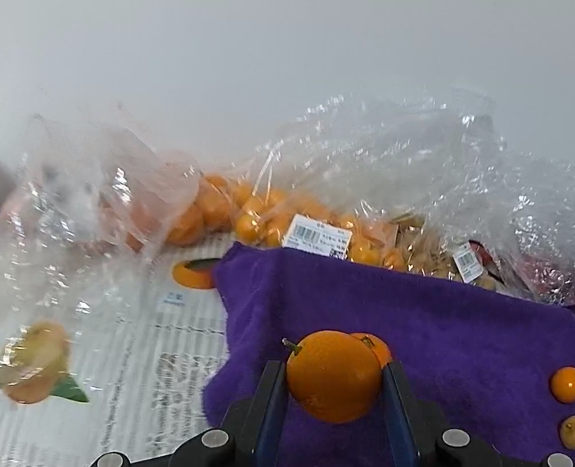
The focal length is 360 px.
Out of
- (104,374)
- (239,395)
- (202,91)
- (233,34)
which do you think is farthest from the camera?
(202,91)

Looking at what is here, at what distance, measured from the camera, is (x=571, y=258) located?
12.22 inches

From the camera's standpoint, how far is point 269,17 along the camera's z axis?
12.70 inches

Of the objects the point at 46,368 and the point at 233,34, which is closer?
the point at 46,368

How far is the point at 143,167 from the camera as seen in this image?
0.27 meters

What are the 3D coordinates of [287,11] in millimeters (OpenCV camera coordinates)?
(-8, -235, 320)

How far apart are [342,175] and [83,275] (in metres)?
0.25

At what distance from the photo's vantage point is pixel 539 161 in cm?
29.5

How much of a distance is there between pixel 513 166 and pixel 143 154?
14.56 inches

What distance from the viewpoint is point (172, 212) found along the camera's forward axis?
0.29m

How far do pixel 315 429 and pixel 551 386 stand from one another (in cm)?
22.3

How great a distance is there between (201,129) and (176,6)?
147 mm

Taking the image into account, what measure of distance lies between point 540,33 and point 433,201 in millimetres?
285

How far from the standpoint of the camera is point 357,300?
0.905ft

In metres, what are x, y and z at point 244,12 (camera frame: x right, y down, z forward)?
(-0.052, -0.233, 0.319)

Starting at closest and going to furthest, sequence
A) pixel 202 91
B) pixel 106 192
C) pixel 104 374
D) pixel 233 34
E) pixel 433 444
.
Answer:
pixel 433 444, pixel 104 374, pixel 106 192, pixel 233 34, pixel 202 91

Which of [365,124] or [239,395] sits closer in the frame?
[239,395]

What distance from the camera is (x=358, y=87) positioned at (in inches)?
14.41

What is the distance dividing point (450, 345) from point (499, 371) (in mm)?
52

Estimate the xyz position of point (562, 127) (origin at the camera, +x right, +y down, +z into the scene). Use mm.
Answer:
(383, -171, 381)

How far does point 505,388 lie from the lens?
0.751ft

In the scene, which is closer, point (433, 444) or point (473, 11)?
point (433, 444)

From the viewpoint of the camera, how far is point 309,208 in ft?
1.12
